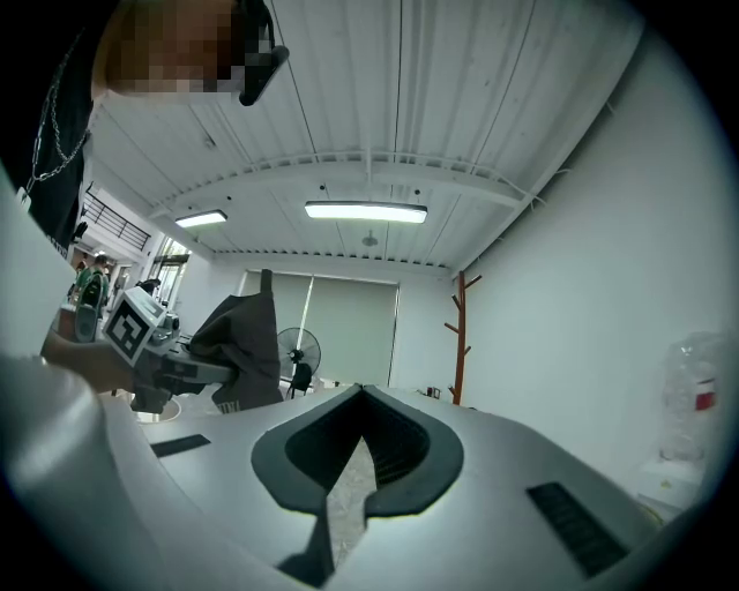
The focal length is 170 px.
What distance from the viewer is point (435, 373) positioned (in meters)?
2.664

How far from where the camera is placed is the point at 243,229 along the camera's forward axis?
2.535 metres

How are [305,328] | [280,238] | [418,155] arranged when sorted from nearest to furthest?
[418,155]
[280,238]
[305,328]

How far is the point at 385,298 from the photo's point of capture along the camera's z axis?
10.501ft

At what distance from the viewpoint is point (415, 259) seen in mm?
2998

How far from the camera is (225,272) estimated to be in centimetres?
329.1

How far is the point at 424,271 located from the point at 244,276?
12.548 ft

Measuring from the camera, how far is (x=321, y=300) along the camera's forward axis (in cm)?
325.3

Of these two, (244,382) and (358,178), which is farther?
(358,178)

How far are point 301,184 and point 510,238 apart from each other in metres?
2.474

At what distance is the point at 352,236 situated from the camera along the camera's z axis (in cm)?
257.5

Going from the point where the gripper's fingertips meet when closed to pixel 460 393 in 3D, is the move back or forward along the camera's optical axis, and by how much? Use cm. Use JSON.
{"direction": "forward", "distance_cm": 56.3}

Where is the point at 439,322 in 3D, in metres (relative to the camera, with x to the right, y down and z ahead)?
(1.243, 0.419, 2.913)

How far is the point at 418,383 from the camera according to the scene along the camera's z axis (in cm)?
263.6

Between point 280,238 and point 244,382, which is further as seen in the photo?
point 280,238

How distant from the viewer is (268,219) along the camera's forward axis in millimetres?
2296

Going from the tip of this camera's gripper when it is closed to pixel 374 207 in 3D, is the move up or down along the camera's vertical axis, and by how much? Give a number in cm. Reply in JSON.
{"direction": "up", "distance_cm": 88.5}

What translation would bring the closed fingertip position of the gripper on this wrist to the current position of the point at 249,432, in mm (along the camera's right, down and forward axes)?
(-47, 8, -48)

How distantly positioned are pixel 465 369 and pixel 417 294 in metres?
1.490

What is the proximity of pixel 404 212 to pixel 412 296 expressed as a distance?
1813 millimetres

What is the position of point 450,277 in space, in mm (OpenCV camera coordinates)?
(1527, -392, 3037)

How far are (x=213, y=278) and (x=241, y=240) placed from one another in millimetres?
1371

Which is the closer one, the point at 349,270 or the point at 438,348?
the point at 438,348

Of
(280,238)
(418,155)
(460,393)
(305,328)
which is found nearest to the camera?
(460,393)

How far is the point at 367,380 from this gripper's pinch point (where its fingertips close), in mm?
3041

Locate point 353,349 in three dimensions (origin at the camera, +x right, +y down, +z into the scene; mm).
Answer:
(-255, 888, 2989)

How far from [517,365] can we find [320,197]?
278.7 cm
